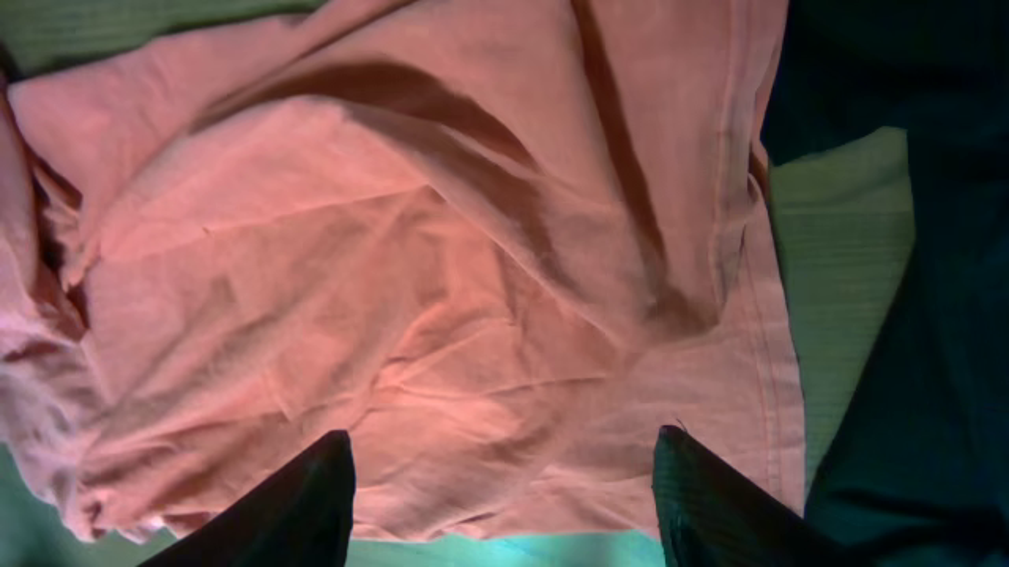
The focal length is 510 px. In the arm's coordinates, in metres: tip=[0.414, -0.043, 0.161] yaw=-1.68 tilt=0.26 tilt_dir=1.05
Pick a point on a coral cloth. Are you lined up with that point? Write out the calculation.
Coral cloth: pixel (398, 214)
Where the gripper would land: (574, 268)
Error right in the picture: about -0.093 m
Error up in the picture: about 0.012 m
Picture right, in the arm's axes = (cos(yaw), sin(yaw)) = (cos(-1.68), sin(-1.68)) = (-0.109, -0.994)
Picture up, in the arm's axes = (-sin(yaw), cos(yaw)) = (0.994, -0.109)
Move = error right * picture right + error up * picture up = -0.093 * (-0.109, -0.994) + 0.012 * (0.994, -0.109) = (0.022, 0.091) m
New position = tip + move = (0.414, -0.043) + (0.022, 0.091) = (0.436, 0.048) m
Distance to move = sqrt(0.022^2 + 0.091^2) = 0.094 m
Lined up (within 0.02 m)? 0.094 >= 0.02, so no
